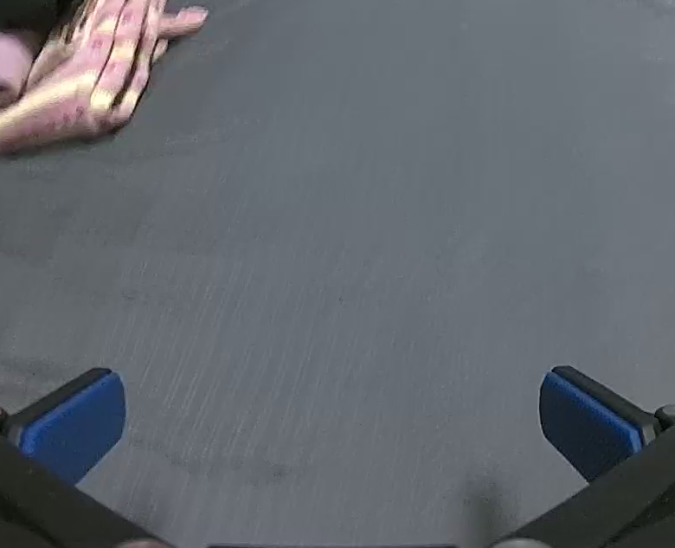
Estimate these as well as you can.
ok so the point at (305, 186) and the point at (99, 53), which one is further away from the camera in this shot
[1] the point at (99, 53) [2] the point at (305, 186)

1

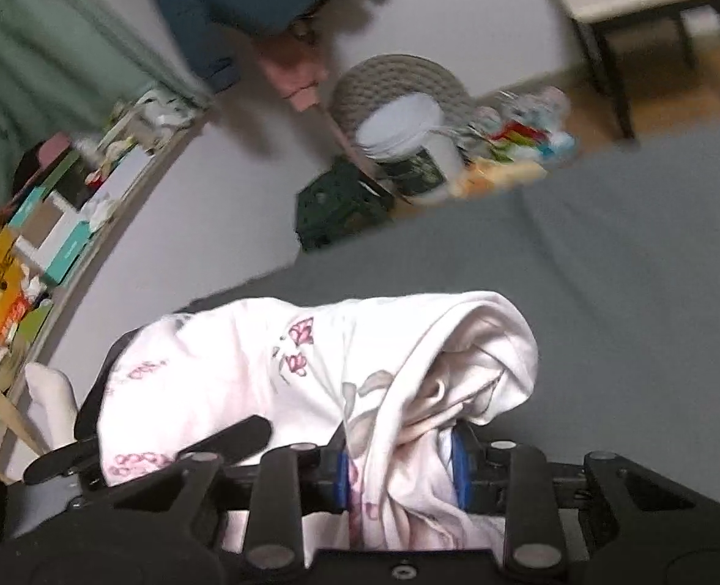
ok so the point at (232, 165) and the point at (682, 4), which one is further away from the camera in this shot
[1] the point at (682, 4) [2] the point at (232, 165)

2

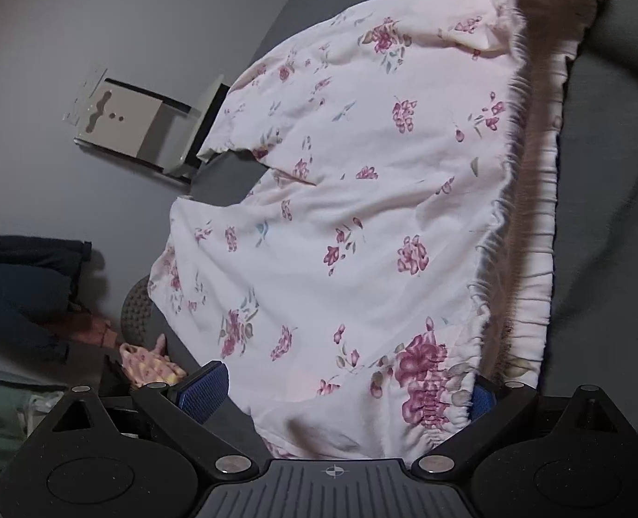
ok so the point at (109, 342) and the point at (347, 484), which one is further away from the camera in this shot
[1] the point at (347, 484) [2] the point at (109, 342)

2

